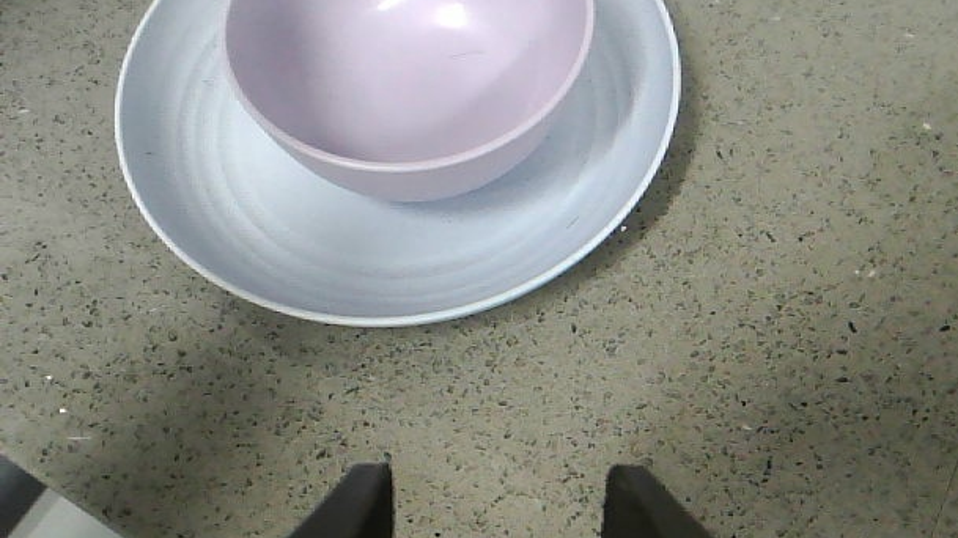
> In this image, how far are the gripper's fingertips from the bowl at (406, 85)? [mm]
255 millimeters away.
